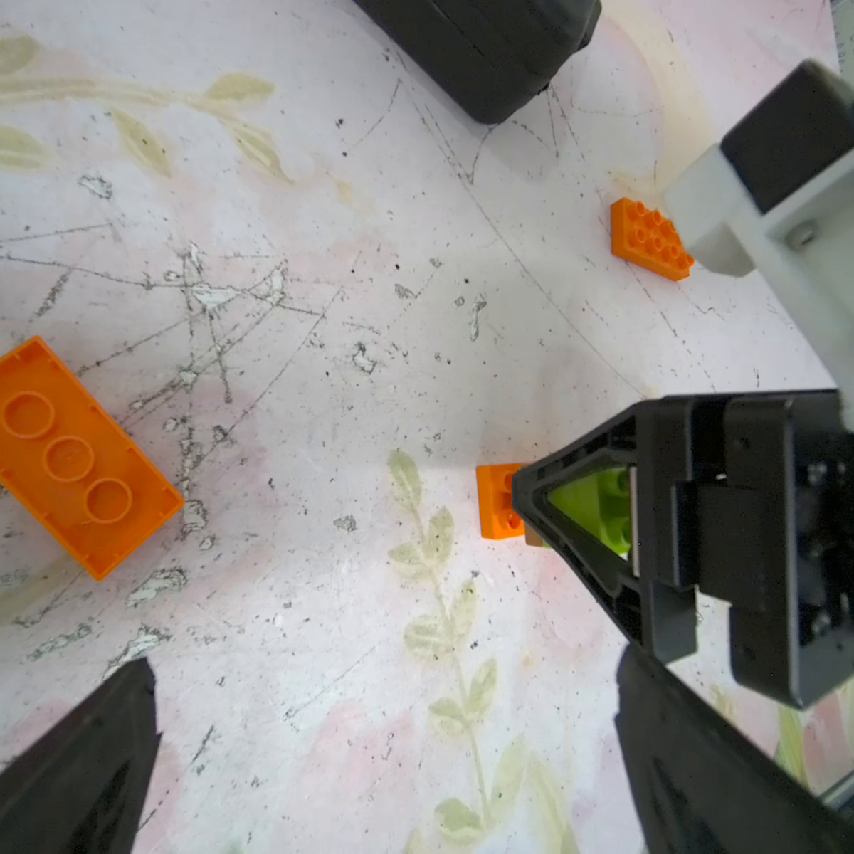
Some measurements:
1. How should I move — left/right, up/down — so the gripper aims at the upturned orange brick at (55, 457)? [cm] Return JSON. Positive means right and up.
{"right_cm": -9.8, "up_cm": 1.4}
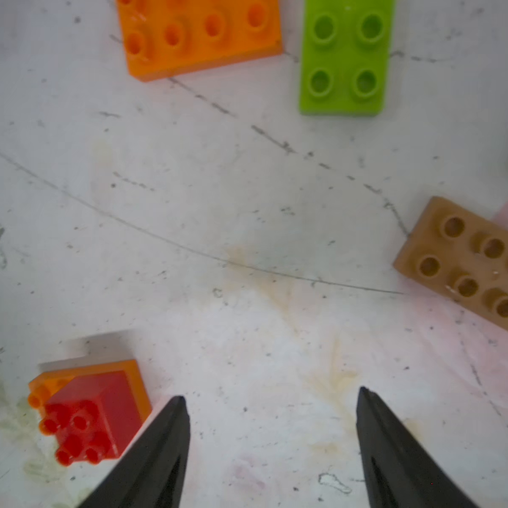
2. How should I move — left/right, up/down — so the gripper aims at the brown brick? [cm] Return JSON. Use signs: + is right and up.
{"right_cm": 8.7, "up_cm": 3.1}
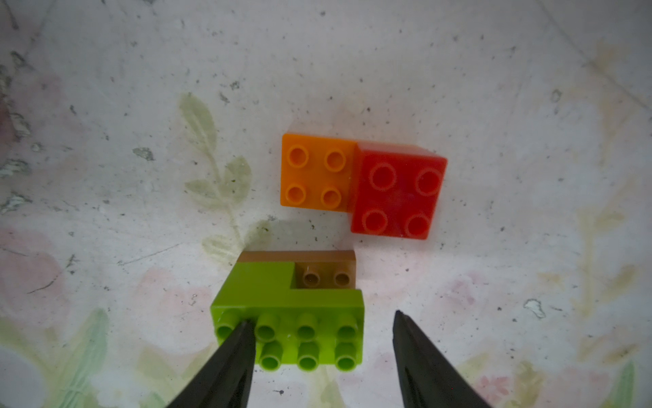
3. How should I move — left/right, up/down — so the gripper aims at the orange brick at (316, 172)? [cm] Return JSON. Count right and up as positive.
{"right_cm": -0.4, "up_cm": 5.2}
